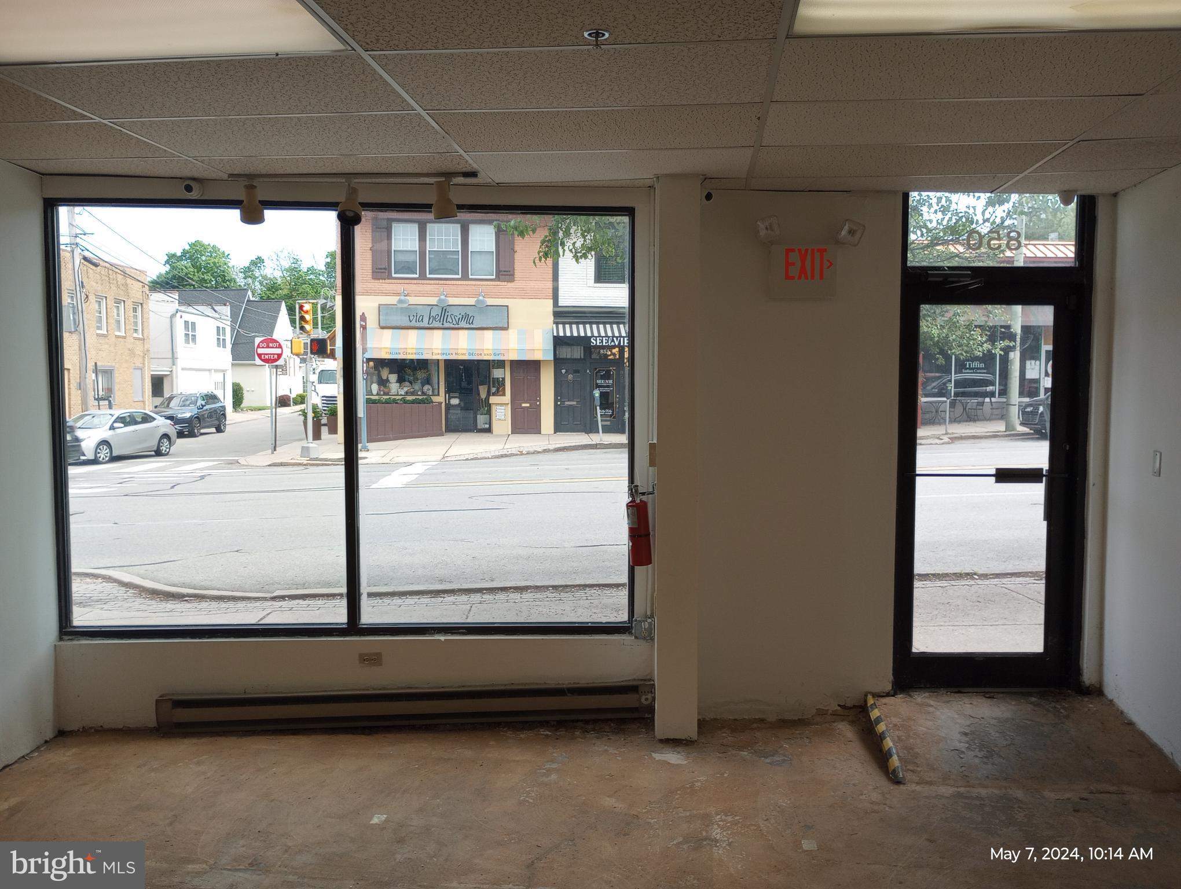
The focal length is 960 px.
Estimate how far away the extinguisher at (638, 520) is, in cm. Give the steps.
Opposite edges: (636, 484), (639, 566)
Actual size ≈ 40.1 cm
Apparent size = √((639 − 636)² + (566 − 484)²) = 82 px
Distance = focal length × actual size ÷ apparent size = 960 × 40.1 ÷ 82 = 469.5 cm
